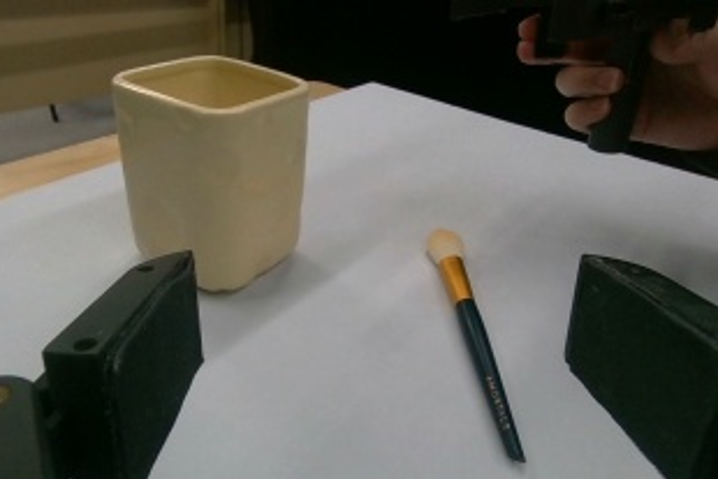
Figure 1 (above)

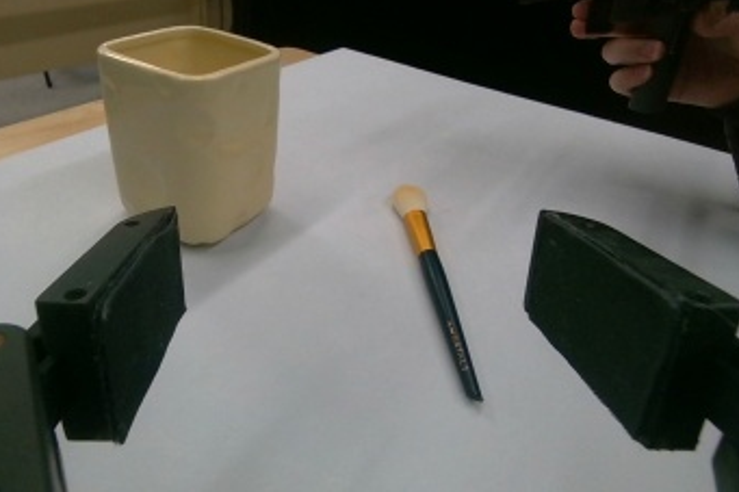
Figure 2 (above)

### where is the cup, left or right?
Left

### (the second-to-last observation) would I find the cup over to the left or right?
Left

